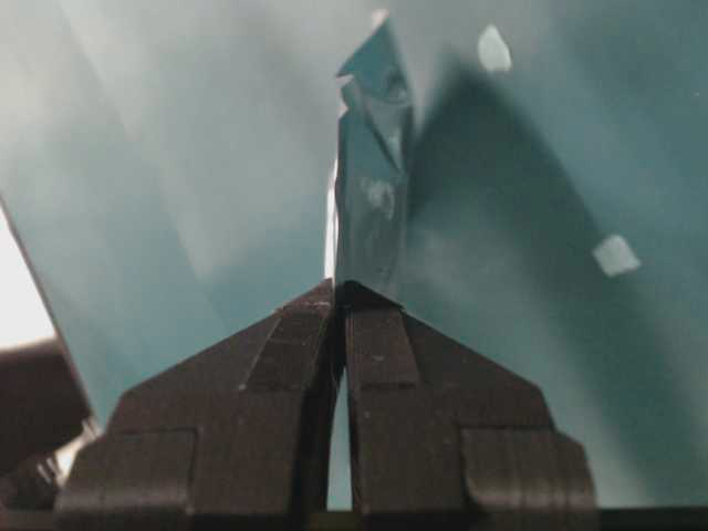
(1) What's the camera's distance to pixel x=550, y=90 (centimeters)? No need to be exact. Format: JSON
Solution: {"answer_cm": 27}
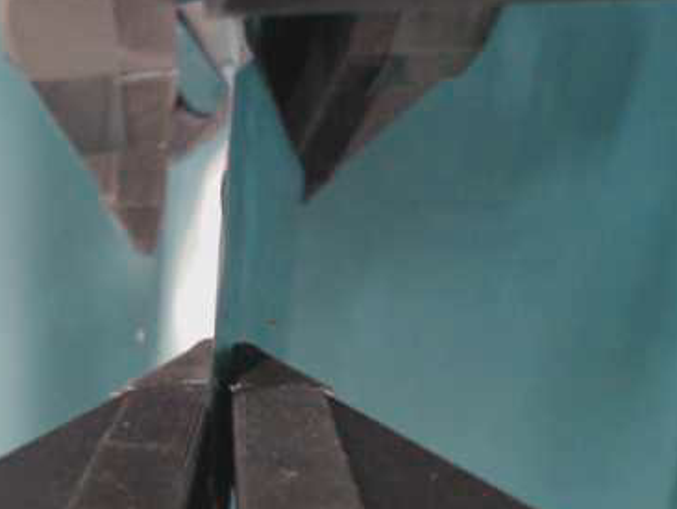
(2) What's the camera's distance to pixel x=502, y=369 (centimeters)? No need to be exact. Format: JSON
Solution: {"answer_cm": 33}
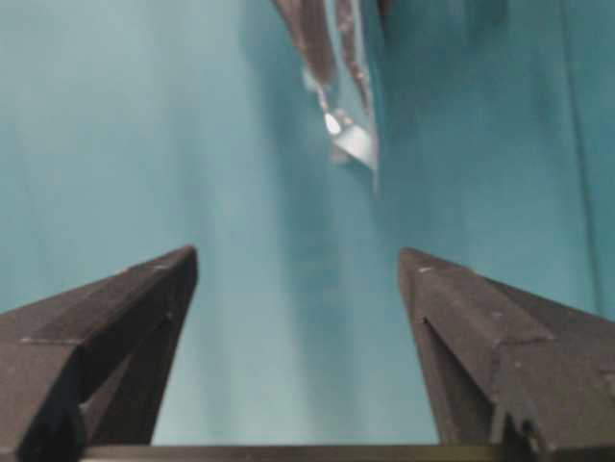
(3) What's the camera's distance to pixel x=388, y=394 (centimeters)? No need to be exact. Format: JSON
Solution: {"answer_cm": 39}
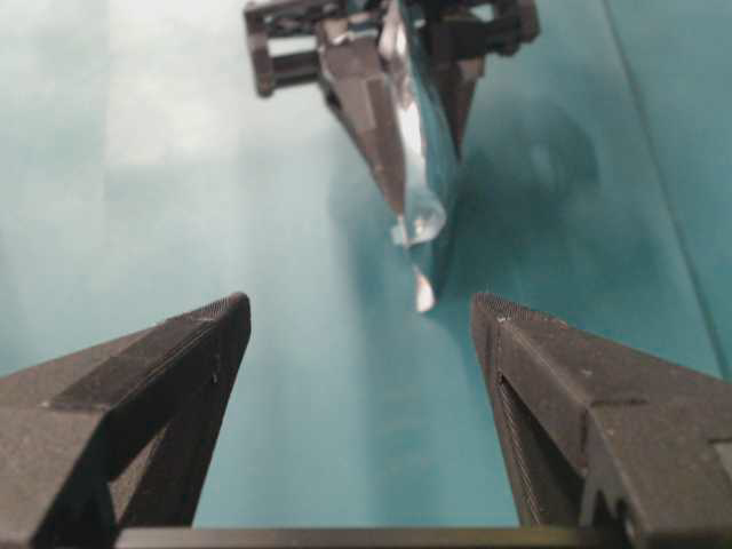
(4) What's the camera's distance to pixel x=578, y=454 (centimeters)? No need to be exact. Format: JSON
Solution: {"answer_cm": 9}
